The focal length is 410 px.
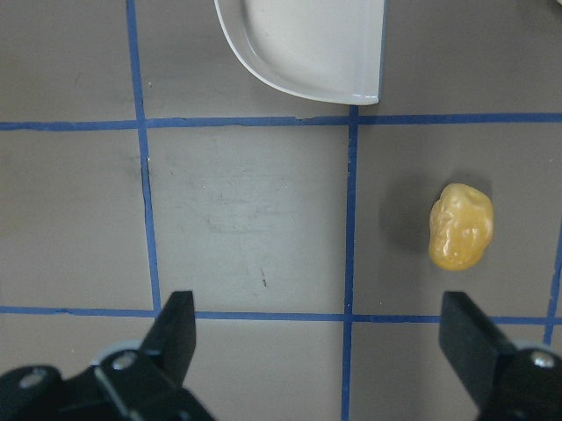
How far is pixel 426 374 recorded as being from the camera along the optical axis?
0.48 m

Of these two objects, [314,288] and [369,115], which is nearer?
[369,115]

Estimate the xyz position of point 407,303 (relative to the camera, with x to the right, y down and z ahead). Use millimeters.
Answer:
(144, 111, 475)

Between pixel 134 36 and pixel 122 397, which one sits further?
pixel 134 36

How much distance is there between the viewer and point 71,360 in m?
0.51

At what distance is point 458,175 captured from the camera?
0.45 meters

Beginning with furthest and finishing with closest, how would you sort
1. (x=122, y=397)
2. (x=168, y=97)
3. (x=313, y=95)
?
(x=168, y=97) > (x=313, y=95) > (x=122, y=397)

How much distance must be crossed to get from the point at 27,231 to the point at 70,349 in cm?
15.6

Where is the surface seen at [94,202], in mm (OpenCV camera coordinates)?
(-220, -8, 468)

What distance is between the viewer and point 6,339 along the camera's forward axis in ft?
1.68

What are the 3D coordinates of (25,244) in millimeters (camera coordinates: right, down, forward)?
(-310, 42, 484)

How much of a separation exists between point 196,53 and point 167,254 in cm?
23.1

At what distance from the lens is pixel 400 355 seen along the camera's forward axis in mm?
484

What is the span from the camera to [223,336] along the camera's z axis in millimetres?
493

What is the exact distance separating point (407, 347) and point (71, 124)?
18.36 inches

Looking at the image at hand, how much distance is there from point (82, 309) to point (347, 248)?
33.0 centimetres

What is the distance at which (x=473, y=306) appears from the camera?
129 mm

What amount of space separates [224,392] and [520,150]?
0.45 m

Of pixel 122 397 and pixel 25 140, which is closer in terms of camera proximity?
pixel 122 397

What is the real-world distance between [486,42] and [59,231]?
0.52 meters

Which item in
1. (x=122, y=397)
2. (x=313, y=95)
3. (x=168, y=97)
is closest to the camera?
(x=122, y=397)

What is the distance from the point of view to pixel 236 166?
0.46 metres

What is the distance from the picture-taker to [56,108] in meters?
0.45
